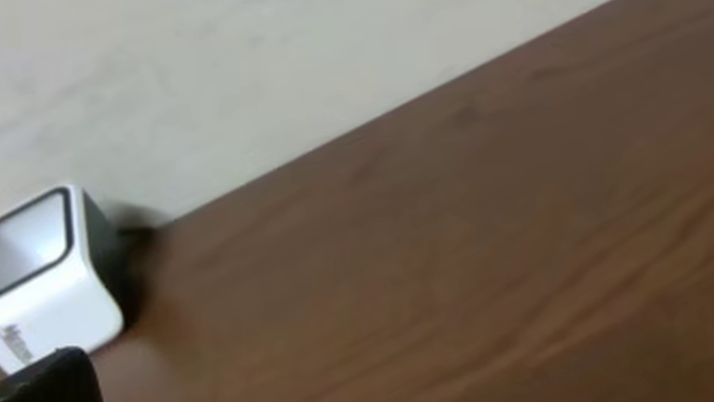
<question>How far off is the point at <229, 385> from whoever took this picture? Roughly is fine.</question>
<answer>42 centimeters</answer>
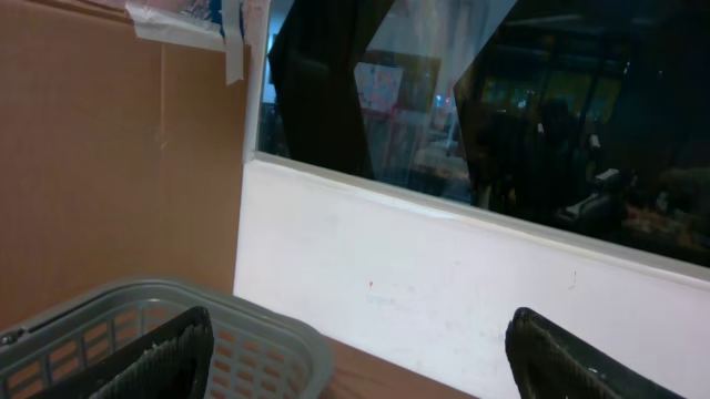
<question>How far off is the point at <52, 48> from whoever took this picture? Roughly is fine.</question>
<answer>43 centimeters</answer>
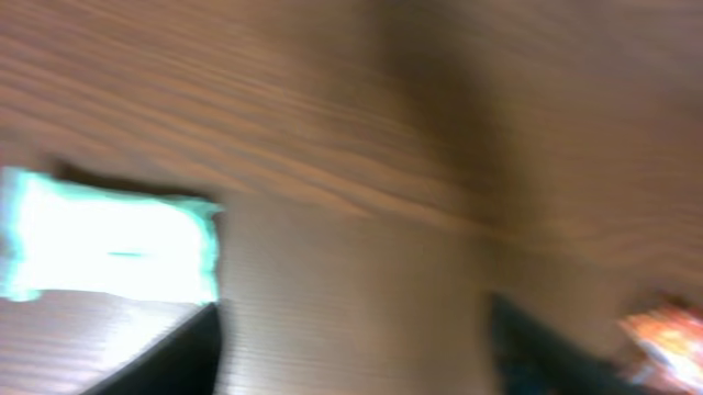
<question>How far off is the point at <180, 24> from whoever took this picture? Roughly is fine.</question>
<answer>28 centimeters</answer>
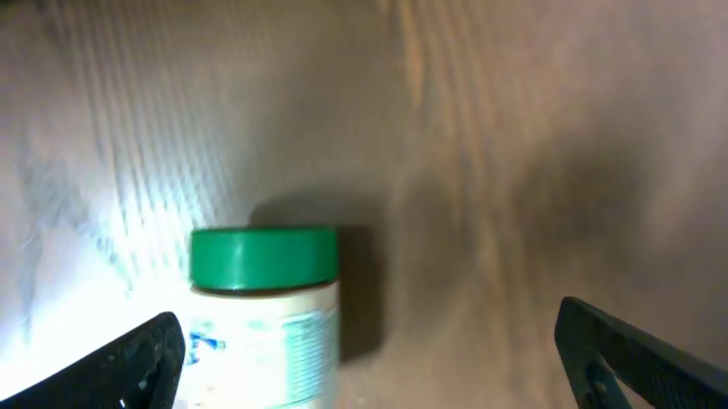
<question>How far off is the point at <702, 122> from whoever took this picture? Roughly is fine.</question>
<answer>22 centimeters</answer>
